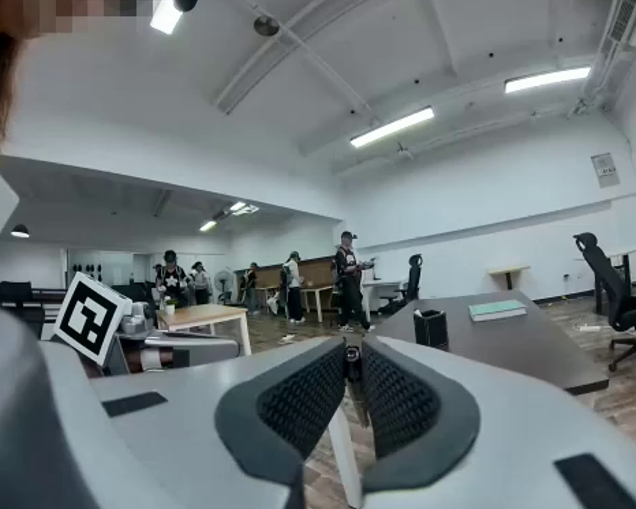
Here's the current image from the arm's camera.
Q1. In this photo, does the small dark pen holder @ (430,329) lie less than 100 centimetres from the point the shot was taken from?
A1. yes

Q2. point (269,224) vs point (354,47), which is further away
A2. point (269,224)

Q3. What's the distance from my viewpoint to point (311,93)? Round it. Spell it out.
A3. two hundred thirty centimetres

Q4. Need depth of point (388,210) from the camera. Round it. Spell it out.
A4. three hundred seventy-nine centimetres

